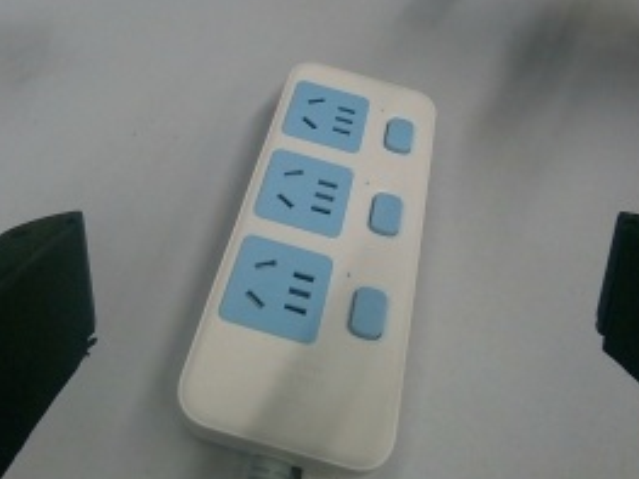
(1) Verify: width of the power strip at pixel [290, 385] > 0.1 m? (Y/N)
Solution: N
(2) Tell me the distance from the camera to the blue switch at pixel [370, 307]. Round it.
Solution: 0.19 m
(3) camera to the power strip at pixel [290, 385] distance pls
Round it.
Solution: 0.17 m
